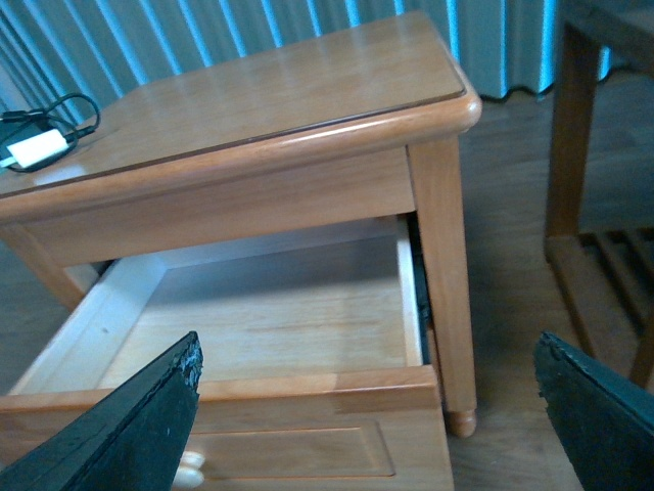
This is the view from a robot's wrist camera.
The lateral and vertical move bringing the gripper in line with the drawer located at (308, 387) is 0.020m left and 0.118m down.
In the comparison of the charger located at (40, 148) and the pale round knob located at (189, 474), the gripper's nearest is the pale round knob.
The gripper's remaining advance to be level with the drawer located at (308, 387) is 0.090m.
